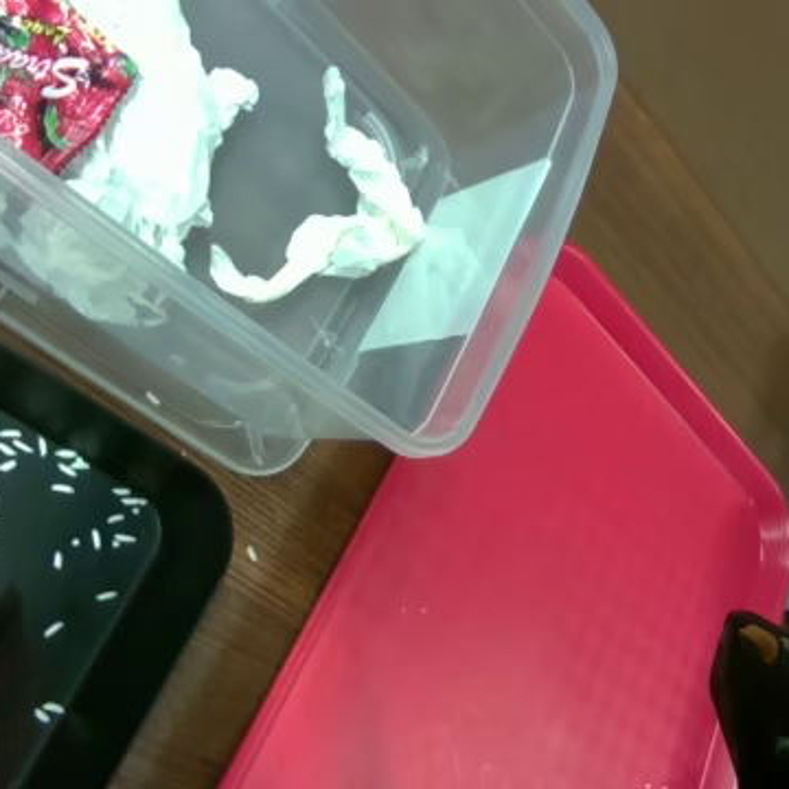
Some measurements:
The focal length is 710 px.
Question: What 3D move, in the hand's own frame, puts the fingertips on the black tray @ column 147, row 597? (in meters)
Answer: The gripper should go 0.076 m left, 0.094 m down and 0.114 m forward.

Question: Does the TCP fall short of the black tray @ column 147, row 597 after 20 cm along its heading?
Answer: no

